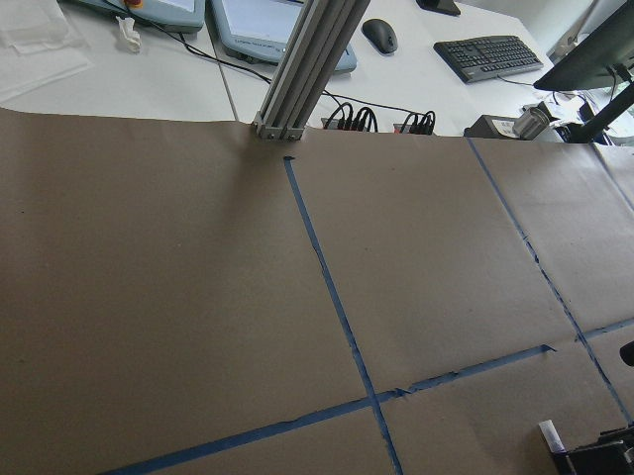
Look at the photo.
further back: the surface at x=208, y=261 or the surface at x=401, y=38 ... surface at x=401, y=38
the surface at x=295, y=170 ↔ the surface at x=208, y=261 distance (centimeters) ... 20
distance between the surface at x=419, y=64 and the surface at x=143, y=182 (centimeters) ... 86
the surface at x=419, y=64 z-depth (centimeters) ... 116
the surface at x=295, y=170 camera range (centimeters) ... 64
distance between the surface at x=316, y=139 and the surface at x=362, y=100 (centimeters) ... 33
